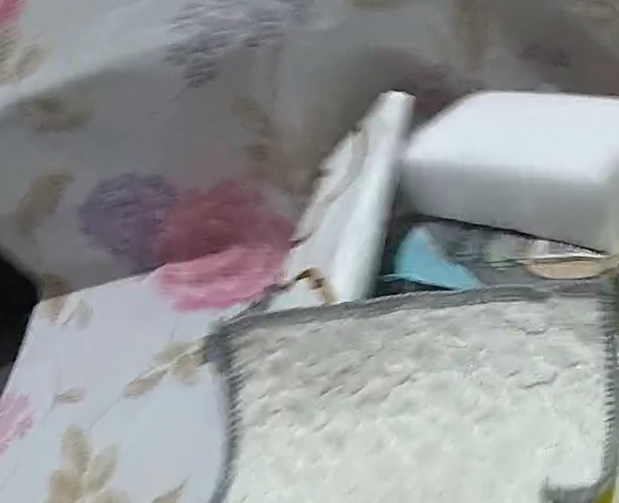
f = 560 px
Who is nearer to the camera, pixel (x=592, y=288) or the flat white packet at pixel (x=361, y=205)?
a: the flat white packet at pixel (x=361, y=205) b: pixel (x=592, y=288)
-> b
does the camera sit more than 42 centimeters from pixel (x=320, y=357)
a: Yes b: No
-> b
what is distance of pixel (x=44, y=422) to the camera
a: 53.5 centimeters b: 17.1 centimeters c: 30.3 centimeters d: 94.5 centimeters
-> c
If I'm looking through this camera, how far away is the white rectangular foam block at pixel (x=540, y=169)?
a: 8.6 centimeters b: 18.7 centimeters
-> b
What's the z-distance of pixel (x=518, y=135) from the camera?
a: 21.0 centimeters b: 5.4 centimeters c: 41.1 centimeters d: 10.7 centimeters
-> a
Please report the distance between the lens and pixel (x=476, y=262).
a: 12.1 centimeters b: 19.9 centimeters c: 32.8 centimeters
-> b
